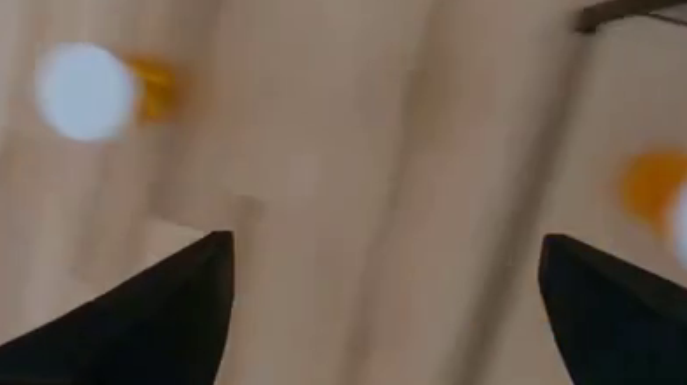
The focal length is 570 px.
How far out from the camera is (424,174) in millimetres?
321

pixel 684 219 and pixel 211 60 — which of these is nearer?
pixel 684 219

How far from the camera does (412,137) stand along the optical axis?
1.041ft

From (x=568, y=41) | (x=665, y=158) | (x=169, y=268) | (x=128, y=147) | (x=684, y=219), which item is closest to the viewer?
(x=169, y=268)

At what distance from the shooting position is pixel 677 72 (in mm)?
258

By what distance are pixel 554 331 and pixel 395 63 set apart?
0.750ft

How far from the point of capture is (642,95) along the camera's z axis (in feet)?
0.858

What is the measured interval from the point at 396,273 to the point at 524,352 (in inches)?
3.24

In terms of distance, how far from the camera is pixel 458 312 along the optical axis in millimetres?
336

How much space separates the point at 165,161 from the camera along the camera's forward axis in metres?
0.332

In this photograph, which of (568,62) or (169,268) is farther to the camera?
(568,62)

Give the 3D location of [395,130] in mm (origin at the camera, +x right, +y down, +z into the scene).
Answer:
(29, -35, 317)

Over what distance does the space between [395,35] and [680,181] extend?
0.157 metres

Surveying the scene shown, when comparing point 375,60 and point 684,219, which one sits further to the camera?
point 375,60

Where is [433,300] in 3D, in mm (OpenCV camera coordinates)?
(53, 63, 336)

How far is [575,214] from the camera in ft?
0.906

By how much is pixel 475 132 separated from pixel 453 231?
2.30 inches

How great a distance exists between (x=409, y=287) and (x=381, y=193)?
0.059 meters

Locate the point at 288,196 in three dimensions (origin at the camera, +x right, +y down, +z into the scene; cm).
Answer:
(-3.2, 0.2, 33.1)

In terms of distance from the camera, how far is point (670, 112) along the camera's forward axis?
26.2cm

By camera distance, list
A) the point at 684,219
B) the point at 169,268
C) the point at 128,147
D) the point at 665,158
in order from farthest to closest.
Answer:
the point at 128,147 → the point at 665,158 → the point at 684,219 → the point at 169,268

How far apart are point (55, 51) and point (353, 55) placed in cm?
17.2

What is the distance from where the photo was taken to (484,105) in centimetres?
31.0
